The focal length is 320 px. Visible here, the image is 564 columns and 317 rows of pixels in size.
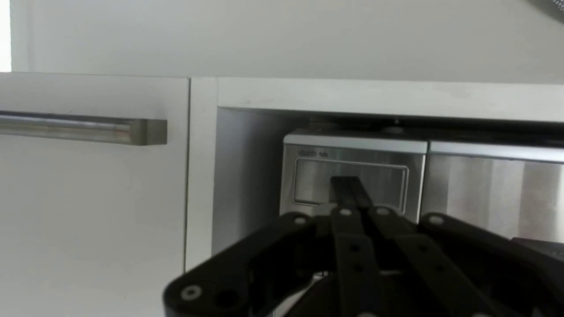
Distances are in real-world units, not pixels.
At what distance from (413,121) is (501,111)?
4.7 centimetres

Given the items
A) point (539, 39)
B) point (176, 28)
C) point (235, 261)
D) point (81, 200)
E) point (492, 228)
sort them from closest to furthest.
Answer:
1. point (235, 261)
2. point (492, 228)
3. point (81, 200)
4. point (539, 39)
5. point (176, 28)

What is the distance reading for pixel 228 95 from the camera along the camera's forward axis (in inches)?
7.93

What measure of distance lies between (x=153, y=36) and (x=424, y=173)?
25.09 inches

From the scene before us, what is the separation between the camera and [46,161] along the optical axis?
9.45 inches

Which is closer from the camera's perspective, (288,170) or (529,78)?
(288,170)

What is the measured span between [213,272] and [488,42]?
605mm

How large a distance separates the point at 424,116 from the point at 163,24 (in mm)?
620

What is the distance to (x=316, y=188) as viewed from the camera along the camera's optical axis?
20.8cm

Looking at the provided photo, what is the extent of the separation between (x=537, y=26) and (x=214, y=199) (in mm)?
588

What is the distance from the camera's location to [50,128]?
7.76 inches

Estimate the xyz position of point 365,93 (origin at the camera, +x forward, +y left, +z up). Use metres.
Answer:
(0.183, -0.046, 0.038)

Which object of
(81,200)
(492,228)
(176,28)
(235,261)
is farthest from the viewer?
(176,28)

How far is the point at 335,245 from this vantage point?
0.099 meters

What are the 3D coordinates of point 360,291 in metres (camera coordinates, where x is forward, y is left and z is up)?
(0.077, -0.018, -0.031)

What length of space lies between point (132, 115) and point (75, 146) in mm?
53

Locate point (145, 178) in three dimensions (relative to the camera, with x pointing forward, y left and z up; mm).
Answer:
(224, 96, -13)

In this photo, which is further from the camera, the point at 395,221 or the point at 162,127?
the point at 162,127

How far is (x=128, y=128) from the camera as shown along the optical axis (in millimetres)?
185

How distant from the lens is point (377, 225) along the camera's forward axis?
4.67 inches

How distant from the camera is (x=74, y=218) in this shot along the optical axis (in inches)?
9.47

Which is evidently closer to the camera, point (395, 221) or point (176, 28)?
point (395, 221)

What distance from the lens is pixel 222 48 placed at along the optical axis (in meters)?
0.628
